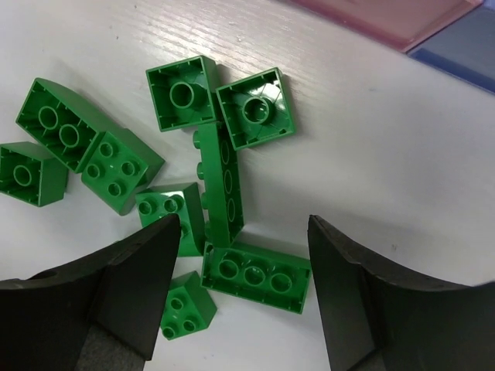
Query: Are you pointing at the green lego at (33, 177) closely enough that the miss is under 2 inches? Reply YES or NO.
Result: NO
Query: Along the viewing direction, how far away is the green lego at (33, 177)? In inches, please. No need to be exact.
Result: It's about 7 inches away.
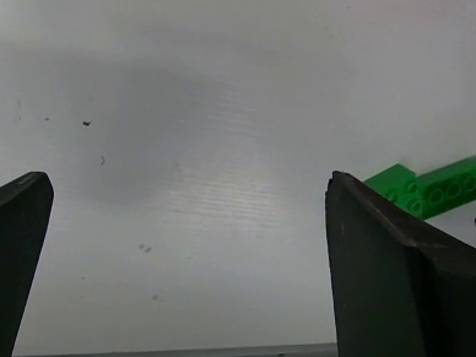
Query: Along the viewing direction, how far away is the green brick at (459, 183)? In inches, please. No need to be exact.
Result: It's about 14 inches away.
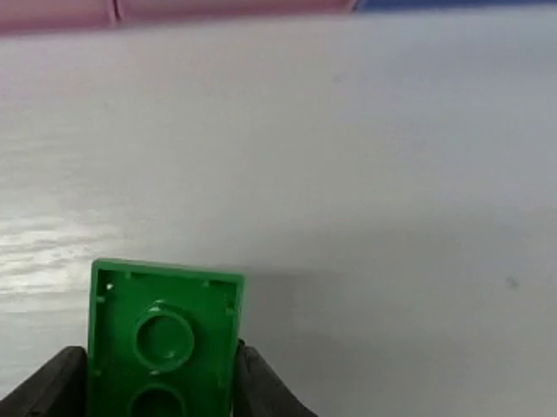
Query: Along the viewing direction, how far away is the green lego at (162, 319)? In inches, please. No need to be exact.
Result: It's about 5 inches away.
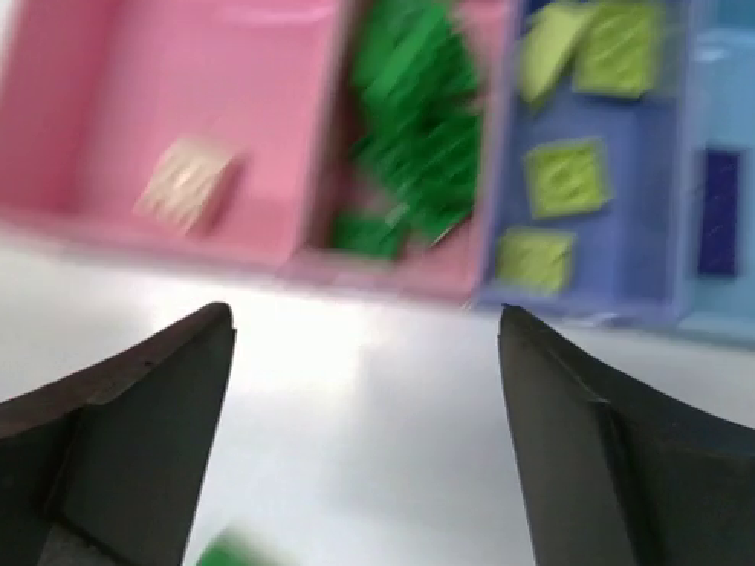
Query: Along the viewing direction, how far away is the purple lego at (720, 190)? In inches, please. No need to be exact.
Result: It's about 11 inches away.
